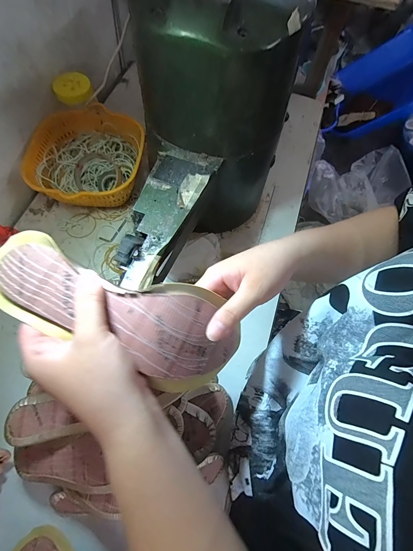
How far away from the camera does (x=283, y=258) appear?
0.263 meters

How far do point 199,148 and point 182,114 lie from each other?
0.048 metres

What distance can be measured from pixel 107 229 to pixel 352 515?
1.680 ft

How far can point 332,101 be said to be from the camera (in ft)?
4.775

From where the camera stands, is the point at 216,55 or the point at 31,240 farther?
the point at 216,55

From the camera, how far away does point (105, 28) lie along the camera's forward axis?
59.8 cm

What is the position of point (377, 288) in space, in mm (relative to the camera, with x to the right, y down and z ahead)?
(143, 11, 223)

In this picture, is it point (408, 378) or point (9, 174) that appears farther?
point (9, 174)

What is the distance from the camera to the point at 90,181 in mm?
503

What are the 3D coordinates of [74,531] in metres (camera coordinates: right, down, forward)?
(-0.172, 0.334, 0.348)

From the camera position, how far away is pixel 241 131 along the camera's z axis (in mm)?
337

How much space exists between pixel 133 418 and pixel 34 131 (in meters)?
0.553

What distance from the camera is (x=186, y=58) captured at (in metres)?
0.269

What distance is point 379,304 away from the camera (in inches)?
8.60

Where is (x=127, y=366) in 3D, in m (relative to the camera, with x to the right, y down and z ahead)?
(-0.059, 0.068, 0.201)

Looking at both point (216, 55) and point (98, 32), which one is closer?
point (216, 55)

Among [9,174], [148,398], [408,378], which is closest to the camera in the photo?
[408,378]

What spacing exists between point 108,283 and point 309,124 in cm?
66.8

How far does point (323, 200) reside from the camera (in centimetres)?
142.2

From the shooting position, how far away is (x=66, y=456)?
0.973 ft

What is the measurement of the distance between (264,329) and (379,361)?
0.271m

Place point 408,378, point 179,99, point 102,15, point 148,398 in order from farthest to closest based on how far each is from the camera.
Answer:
point 102,15 > point 179,99 > point 148,398 > point 408,378

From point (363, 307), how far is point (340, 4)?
658mm
